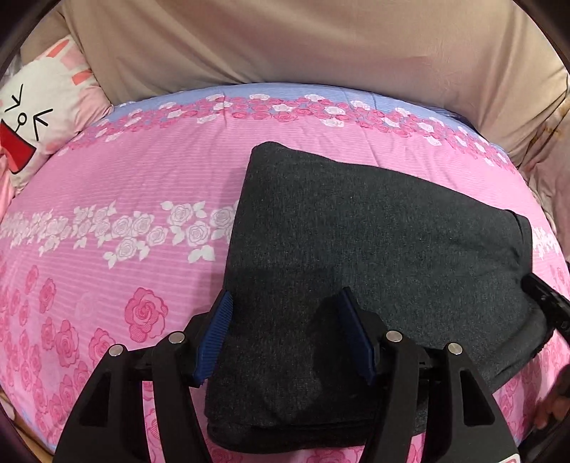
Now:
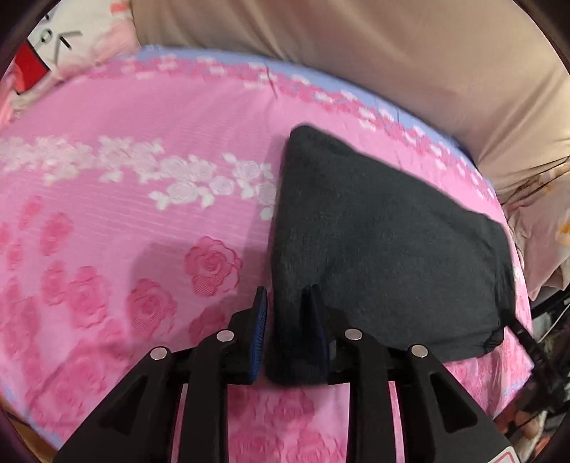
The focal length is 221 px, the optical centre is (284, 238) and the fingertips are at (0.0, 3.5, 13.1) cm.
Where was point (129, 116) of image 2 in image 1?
[95, 183]
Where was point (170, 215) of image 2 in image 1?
[116, 272]
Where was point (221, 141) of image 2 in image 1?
[162, 189]
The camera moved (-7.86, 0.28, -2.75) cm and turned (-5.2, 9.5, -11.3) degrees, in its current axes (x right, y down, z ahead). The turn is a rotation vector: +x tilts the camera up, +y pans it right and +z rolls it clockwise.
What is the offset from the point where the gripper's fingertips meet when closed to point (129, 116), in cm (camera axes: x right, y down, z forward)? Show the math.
Same point in image 1: (95, 183)
Lens distortion: too large to triangulate
Depth: about 18.0 cm
Right of the camera: about -18.2 cm
Down from the camera: about -14.3 cm
Offset = (right, down, depth) - fingertips = (-18.2, -14.3, 18.0) - (0.0, 3.5, 13.1) = (-18.2, -17.8, 4.9) cm
Is that point where the fingertips would close? no
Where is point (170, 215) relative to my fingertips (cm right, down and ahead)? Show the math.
Same point in image 1: (116, 272)
Lens distortion: too large to triangulate
Depth: about 14.4 cm
Right of the camera: about -8.3 cm
Down from the camera: about -1.7 cm
Offset = (right, down, depth) - fingertips = (-8.3, -1.7, 14.4) - (0.0, 3.5, 13.1) = (-8.3, -5.2, 1.3) cm
Is that point where the fingertips would close? no
